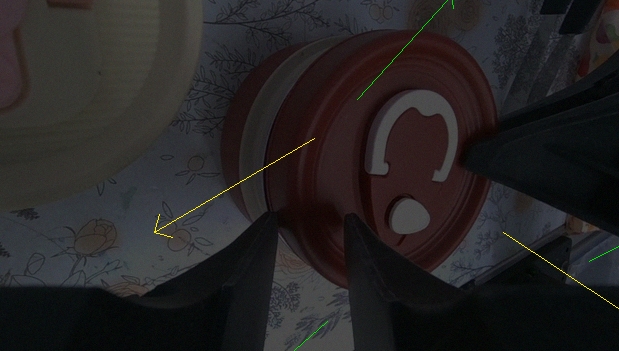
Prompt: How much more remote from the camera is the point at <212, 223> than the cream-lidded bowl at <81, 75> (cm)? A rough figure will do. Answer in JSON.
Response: {"estimate_cm": 10}

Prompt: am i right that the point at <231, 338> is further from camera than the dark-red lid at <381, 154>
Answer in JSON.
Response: {"estimate": false}

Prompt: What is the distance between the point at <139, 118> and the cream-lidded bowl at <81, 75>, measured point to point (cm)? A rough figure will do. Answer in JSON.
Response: {"estimate_cm": 2}

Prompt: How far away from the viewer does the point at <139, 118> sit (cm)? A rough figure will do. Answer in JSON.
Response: {"estimate_cm": 12}

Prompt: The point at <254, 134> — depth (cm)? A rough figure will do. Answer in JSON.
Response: {"estimate_cm": 16}

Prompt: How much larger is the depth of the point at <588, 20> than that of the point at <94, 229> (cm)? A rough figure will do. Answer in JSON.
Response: {"estimate_cm": 13}

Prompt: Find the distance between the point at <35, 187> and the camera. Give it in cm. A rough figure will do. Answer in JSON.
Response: {"estimate_cm": 10}

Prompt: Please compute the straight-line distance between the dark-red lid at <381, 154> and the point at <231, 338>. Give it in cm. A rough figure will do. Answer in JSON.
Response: {"estimate_cm": 9}

